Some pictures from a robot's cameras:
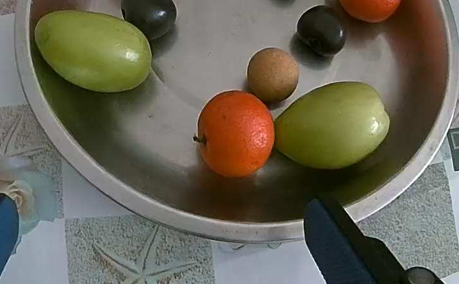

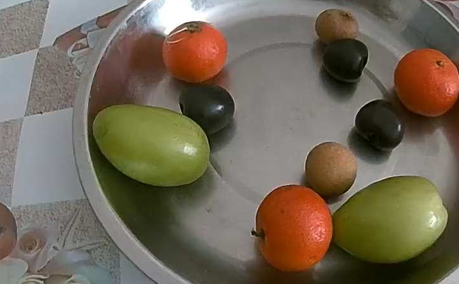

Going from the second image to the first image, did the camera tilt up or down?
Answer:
down
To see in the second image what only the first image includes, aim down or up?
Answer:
down
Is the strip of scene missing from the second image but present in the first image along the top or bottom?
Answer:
bottom
